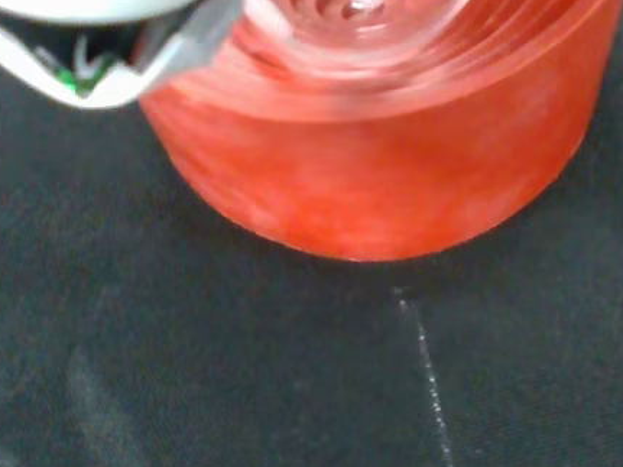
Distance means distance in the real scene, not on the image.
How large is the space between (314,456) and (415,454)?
0.057 feet

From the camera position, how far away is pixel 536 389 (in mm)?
149

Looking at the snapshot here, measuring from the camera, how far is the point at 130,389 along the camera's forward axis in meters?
0.161

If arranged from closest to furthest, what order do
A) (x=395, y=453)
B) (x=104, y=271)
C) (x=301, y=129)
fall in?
(x=301, y=129) → (x=395, y=453) → (x=104, y=271)

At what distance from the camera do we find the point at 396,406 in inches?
5.97

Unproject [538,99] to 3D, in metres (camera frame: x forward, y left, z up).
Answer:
(0.127, -0.033, 0.020)

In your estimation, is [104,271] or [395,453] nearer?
[395,453]

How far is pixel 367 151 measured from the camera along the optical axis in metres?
0.127

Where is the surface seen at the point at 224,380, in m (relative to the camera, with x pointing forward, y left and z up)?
(0.158, 0.015, -0.026)

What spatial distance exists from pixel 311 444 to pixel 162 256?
0.047m

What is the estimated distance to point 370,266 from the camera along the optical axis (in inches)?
6.42

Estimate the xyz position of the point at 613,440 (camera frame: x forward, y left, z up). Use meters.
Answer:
(0.144, -0.050, -0.034)

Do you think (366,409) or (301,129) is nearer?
(301,129)

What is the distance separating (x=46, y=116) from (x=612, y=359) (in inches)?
4.80

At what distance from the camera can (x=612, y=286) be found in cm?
15.5

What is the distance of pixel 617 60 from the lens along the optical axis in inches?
6.83

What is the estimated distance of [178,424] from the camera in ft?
0.514

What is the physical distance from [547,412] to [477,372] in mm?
13

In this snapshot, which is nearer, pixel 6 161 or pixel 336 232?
pixel 336 232

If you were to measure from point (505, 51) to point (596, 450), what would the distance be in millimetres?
68

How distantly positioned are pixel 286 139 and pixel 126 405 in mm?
62

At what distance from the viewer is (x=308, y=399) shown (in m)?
0.155

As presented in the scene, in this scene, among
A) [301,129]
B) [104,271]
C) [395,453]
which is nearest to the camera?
[301,129]
